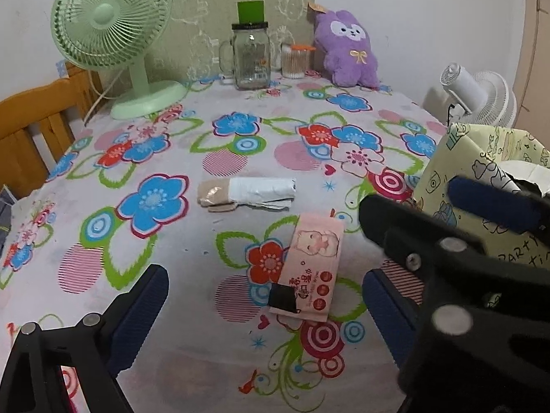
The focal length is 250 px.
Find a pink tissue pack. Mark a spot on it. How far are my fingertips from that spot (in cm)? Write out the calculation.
Where the fingertips would meet: pixel (263, 263), depth ≈ 13.1 cm
Pink tissue pack: pixel (309, 272), depth ≈ 17.5 cm
Forward = object depth − fingertip depth = 17.5 − 13.1 = 4.4 cm
Right of the fingertips ≈ 3.3 cm
Down from the fingertips ≈ 1.9 cm
Straight-line distance = √(forward² + right² + down²) = √(4.4² + 3.3² + 1.9²) = 5.8 cm
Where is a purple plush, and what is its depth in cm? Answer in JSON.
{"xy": [348, 49], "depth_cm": 46.6}
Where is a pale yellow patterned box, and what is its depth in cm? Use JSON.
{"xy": [480, 156], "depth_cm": 13.1}
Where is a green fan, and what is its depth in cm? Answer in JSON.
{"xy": [113, 20], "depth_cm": 26.3}
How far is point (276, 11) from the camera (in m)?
0.49
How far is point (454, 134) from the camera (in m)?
0.15
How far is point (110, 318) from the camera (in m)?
0.07
